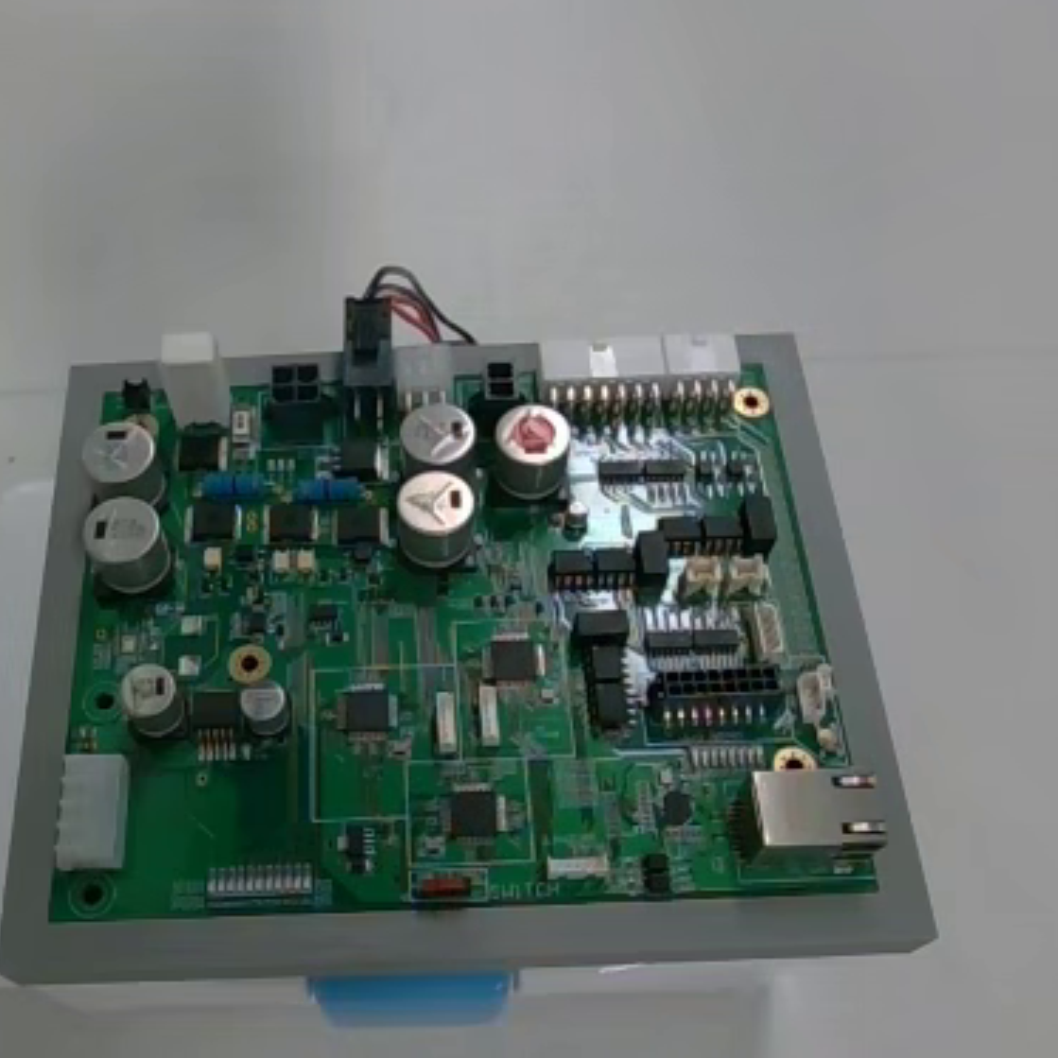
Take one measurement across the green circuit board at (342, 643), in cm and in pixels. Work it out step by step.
Physical size ≈ 16.8 cm
Edges: (78, 654), (818, 624)
Apparent size = √((818 - 78)² + (654 - 624)²) = 741 px
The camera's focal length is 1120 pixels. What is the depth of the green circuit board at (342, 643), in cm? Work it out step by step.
Depth = focal length × physical size / apparent size = 1120 × 16.8 / 741 = 25.4 cm
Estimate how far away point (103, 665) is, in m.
0.255
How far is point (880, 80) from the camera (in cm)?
55.3
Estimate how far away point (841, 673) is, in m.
0.245
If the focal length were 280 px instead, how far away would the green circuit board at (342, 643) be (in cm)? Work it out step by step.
Depth = focal length × physical size / apparent size = 280 × 16.8 / 741 = 6.3 cm
